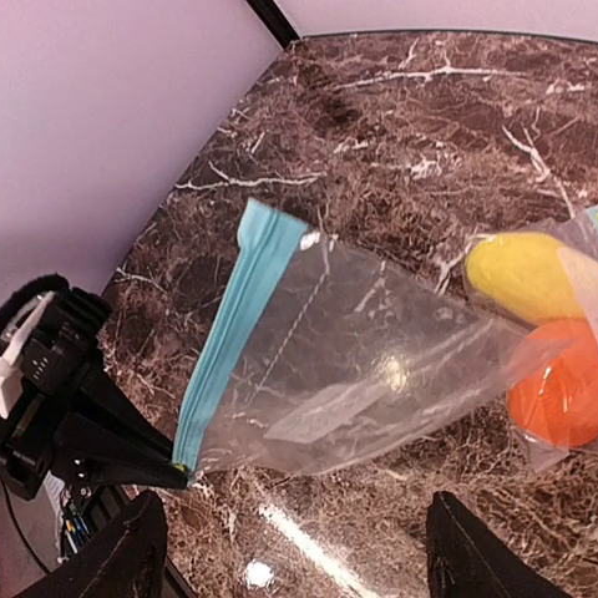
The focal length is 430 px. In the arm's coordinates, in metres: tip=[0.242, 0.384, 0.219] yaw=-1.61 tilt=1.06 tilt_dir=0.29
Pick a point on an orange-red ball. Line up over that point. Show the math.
Orange-red ball: pixel (568, 386)
Where the gripper would land: (456, 509)
Error right in the image: about 0.082 m
Error up in the image: about 0.052 m
Image right, in the arm's axes = (cos(yaw), sin(yaw)) = (cos(-1.61), sin(-1.61)) = (-0.039, -0.999)
Image up, in the arm's axes = (-sin(yaw), cos(yaw)) = (0.999, -0.039)
Move = error right * image right + error up * image up = 0.082 * (-0.039, -0.999) + 0.052 * (0.999, -0.039) = (0.049, -0.084) m
New position = tip + move = (0.242, 0.384) + (0.049, -0.084) = (0.291, 0.300) m
Distance to move = sqrt(0.049^2 + (-0.084)^2) = 0.097 m
Lined up already (within 0.02 m)? 0.097 >= 0.02, so no
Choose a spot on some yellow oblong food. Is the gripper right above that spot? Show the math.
Yellow oblong food: pixel (531, 277)
Where the gripper would land: (456, 509)
Error right in the image: about 0.080 m
Error up in the image: about 0.131 m
Image right, in the arm's axes = (cos(yaw), sin(yaw)) = (cos(-1.61), sin(-1.61)) = (-0.039, -0.999)
Image up, in the arm's axes = (-sin(yaw), cos(yaw)) = (0.999, -0.039)
Move = error right * image right + error up * image up = 0.080 * (-0.039, -0.999) + 0.131 * (0.999, -0.039) = (0.128, -0.085) m
New position = tip + move = (0.242, 0.384) + (0.128, -0.085) = (0.370, 0.299) m
Distance to move = sqrt(0.128^2 + (-0.085)^2) = 0.154 m
Lined up (within 0.02 m)? 0.154 >= 0.02, so no
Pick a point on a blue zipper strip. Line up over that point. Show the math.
Blue zipper strip: pixel (234, 322)
Where the gripper would land: (456, 509)
Error right in the image: about -0.024 m
Error up in the image: about 0.060 m
Image right, in the arm's axes = (cos(yaw), sin(yaw)) = (cos(-1.61), sin(-1.61)) = (-0.039, -0.999)
Image up, in the arm's axes = (-sin(yaw), cos(yaw)) = (0.999, -0.039)
Move = error right * image right + error up * image up = -0.024 * (-0.039, -0.999) + 0.060 * (0.999, -0.039) = (0.061, 0.022) m
New position = tip + move = (0.242, 0.384) + (0.061, 0.022) = (0.303, 0.406) m
Distance to move = sqrt(0.061^2 + 0.022^2) = 0.065 m
Lined up already (within 0.02 m)? 0.065 >= 0.02, so no
